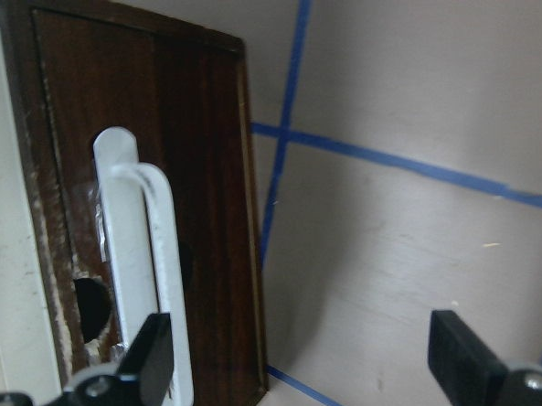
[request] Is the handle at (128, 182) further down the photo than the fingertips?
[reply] No.
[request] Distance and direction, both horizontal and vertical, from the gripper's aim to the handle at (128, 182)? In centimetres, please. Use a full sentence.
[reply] Aiming the tool tip at the handle at (128, 182) without moving forward requires 9.6 centimetres to the left and 4.0 centimetres up.
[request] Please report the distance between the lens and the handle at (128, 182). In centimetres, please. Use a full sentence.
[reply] The handle at (128, 182) lies at roughly 25.0 centimetres from the camera.
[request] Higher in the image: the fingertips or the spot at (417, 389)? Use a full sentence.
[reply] In the image, the fingertips appear higher than the spot at (417, 389).
